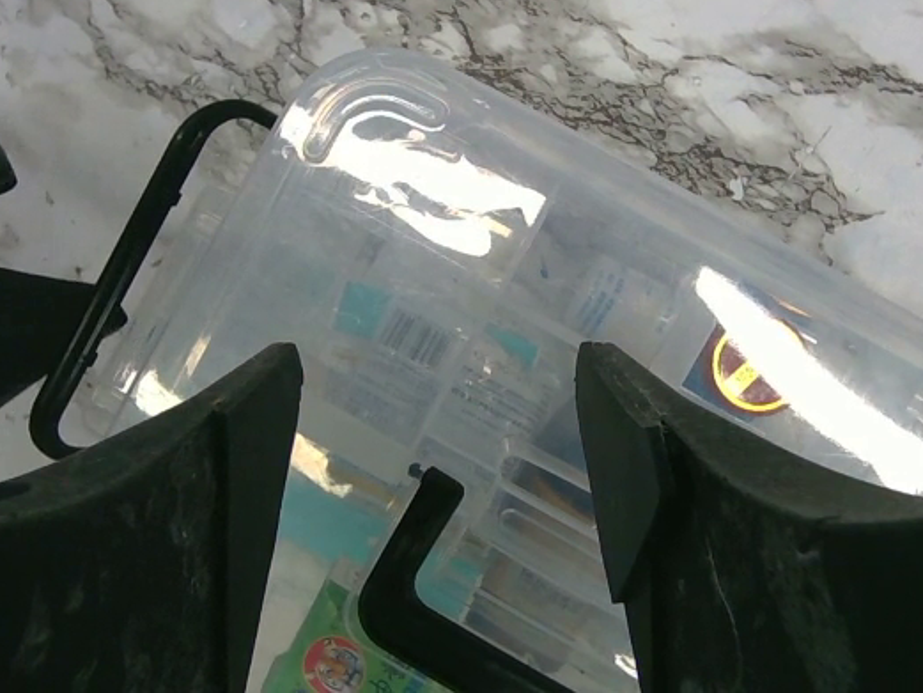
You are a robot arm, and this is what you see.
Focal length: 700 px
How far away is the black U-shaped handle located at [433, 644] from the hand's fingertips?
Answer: 66 millimetres
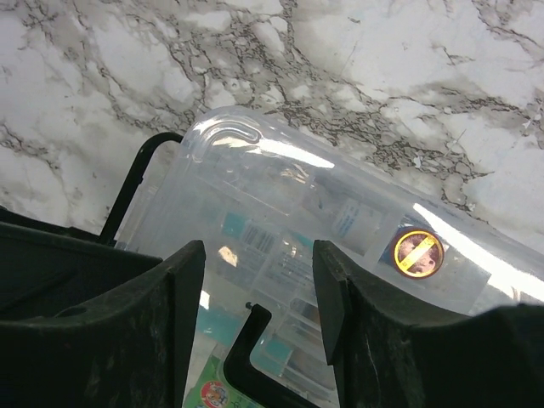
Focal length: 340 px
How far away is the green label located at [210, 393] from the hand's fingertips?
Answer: 82 millimetres
